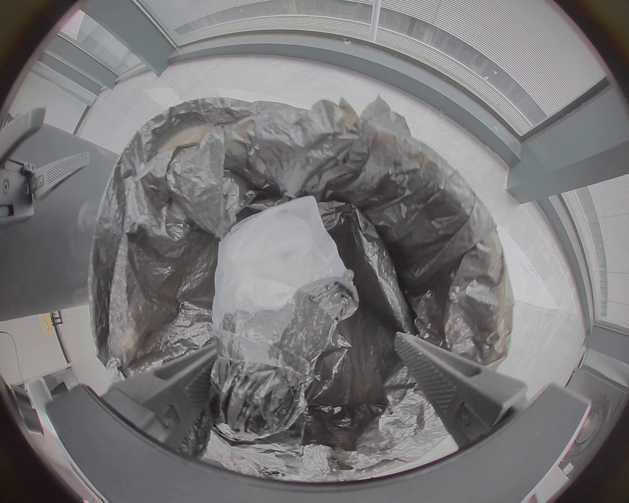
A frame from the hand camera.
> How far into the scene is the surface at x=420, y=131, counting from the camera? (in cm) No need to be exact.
28 centimetres
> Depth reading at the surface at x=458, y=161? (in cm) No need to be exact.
27 centimetres
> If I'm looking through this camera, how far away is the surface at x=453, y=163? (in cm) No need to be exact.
27 centimetres
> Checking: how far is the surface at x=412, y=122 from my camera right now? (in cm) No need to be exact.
28 centimetres
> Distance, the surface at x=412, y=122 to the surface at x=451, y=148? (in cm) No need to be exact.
11 centimetres
